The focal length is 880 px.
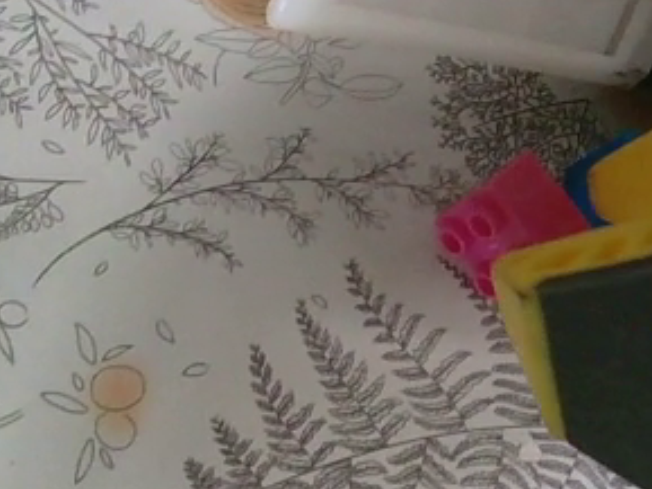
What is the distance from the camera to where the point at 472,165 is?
0.271 meters

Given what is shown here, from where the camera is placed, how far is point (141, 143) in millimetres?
232

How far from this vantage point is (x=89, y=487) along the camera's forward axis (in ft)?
0.667

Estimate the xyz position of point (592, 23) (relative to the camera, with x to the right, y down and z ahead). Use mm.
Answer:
(77, -64, 252)

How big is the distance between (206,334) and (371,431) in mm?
51

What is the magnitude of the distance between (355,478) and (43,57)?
136mm

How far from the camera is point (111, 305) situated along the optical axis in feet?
0.714

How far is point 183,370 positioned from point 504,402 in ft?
0.304

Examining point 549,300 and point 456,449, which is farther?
point 456,449

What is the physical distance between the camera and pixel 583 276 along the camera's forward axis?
15.6 cm

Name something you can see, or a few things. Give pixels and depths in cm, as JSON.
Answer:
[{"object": "magenta lego", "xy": [517, 221], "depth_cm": 23.1}]

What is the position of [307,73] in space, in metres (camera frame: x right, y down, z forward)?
(-0.005, -0.051, 0.258)

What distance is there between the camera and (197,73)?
24.5 cm

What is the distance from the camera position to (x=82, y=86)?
0.757ft

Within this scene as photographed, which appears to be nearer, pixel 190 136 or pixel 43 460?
pixel 43 460

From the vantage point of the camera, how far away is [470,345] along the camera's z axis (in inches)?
9.93

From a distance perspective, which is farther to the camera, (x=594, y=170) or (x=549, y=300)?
(x=594, y=170)

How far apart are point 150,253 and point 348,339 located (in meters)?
0.058
